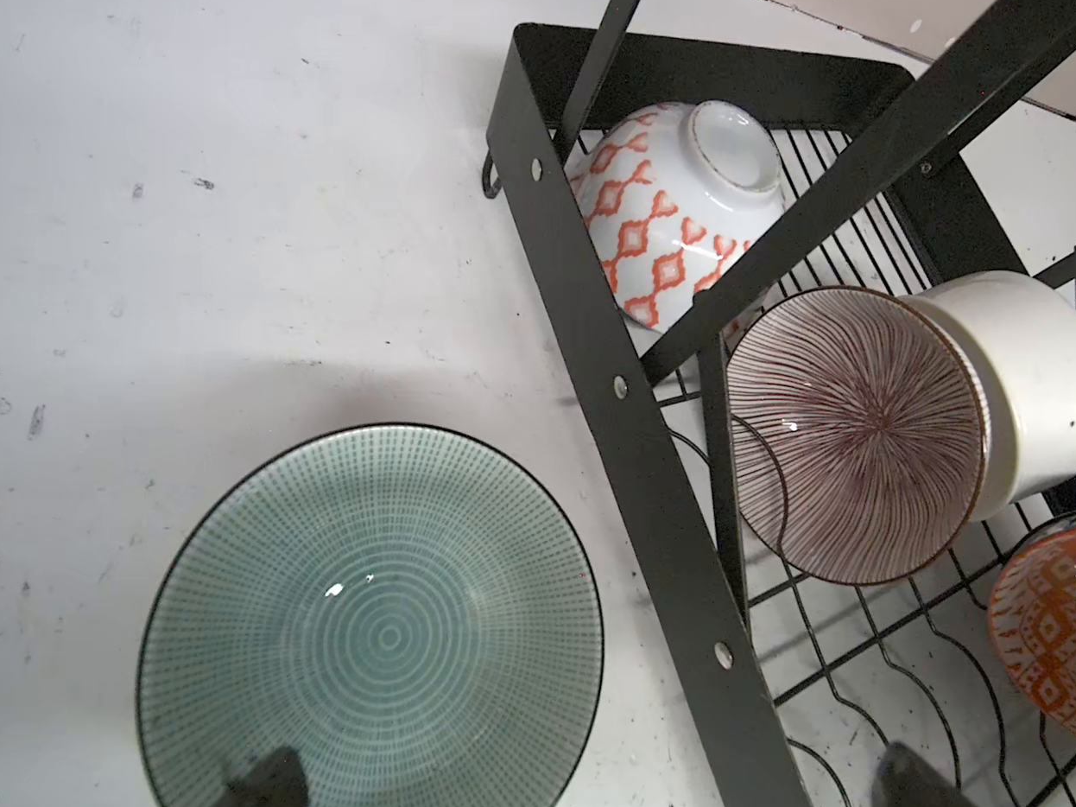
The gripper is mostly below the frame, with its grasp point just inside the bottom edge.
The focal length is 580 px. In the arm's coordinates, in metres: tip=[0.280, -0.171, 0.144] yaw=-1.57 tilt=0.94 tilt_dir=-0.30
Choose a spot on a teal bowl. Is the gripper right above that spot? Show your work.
Teal bowl: at (372, 651)
Going straight down, the gripper lands at: (460, 747)
Gap right in the picture ≈ -0.028 m
Gap up in the picture ≈ 0.026 m
Picture right, in the arm's axes = (cos(yaw), sin(yaw)) = (cos(-1.57), sin(-1.57)) = (0.001, -1.000)
Picture up, in the arm's axes = (-sin(yaw), cos(yaw)) = (1.000, 0.001)
Move = gap right · picture right + gap up · picture up = -0.028 · (0.001, -1.000) + 0.026 · (1.000, 0.001) = (0.026, 0.028) m
Goal = tip + move = (0.280, -0.171) + (0.026, 0.028) = (0.306, -0.143) m
Length of the move = √(0.026² + 0.028²) = 0.038 m
Lined up (within 0.02 m)? 0.038 ≥ 0.02, so no
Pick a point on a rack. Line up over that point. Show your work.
Rack: at (623, 362)
Going straight down, the gripper lands at: (460, 747)
Gap right in the picture ≈ 0.043 m
Gap up in the picture ≈ 0.119 m
Picture right, in the arm's axes = (cos(yaw), sin(yaw)) = (cos(-1.57), sin(-1.57)) = (0.001, -1.000)
Picture up, in the arm's axes = (-sin(yaw), cos(yaw)) = (1.000, 0.001)
Move = gap right · picture right + gap up · picture up = 0.043 · (0.001, -1.000) + 0.119 · (1.000, 0.001) = (0.119, -0.043) m
Goal = tip + move = (0.280, -0.171) + (0.119, -0.043) = (0.399, -0.214) m
Length of the move = √(0.119² + (-0.043)²) = 0.127 m
Lined up before the move (within 0.02 m)? 0.127 ≥ 0.02, so no
